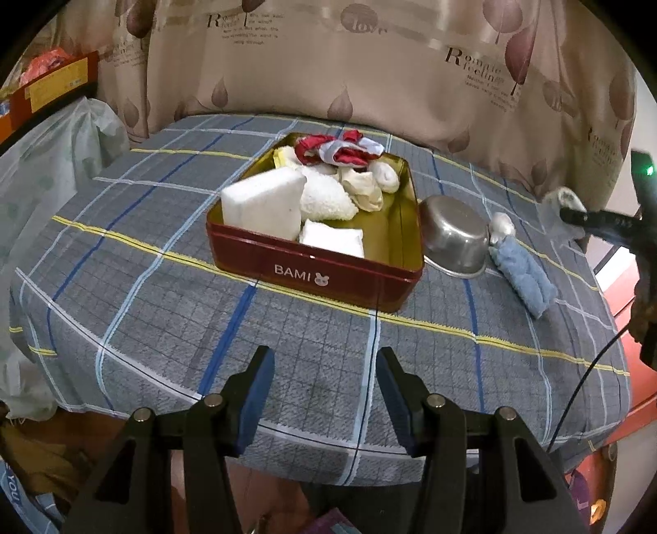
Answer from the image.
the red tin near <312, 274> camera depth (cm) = 19.0
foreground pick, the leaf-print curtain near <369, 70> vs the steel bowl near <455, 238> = steel bowl
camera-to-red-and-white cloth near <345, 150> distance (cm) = 24.0
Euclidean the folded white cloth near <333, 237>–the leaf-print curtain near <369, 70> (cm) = 41.7
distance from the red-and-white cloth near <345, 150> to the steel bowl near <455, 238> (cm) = 15.2
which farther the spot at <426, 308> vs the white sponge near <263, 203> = spot at <426, 308>
